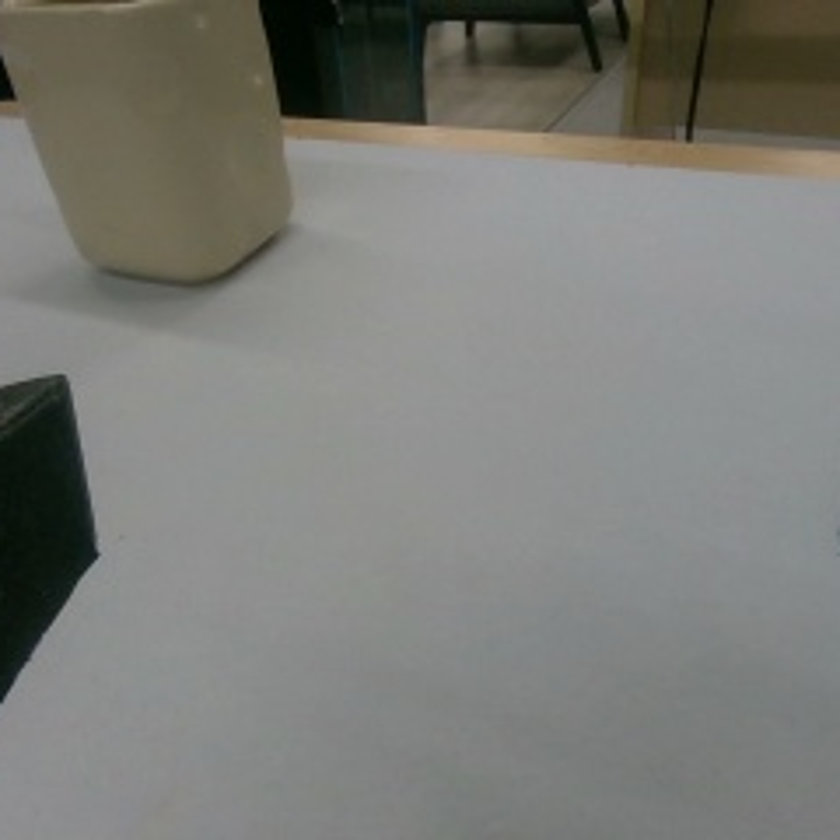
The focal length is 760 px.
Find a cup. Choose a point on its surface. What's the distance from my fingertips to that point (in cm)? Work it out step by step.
Where the fingertips would meet: pixel (472, 463), depth ≈ 11.2 cm
Cup: pixel (141, 75), depth ≈ 26.5 cm
Ahead = object depth - fingertip depth = 26.5 - 11.2 = 15.3 cm
Right of the fingertips ≈ -10.3 cm
Down from the fingertips ≈ -12.7 cm
Total distance = √(ahead² + right² + down²) = √(15.3² + (-10.3)² + (-12.7)²) = 22.4 cm
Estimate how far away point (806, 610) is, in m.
0.168
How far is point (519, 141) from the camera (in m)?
0.496
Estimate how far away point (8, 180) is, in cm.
45.7
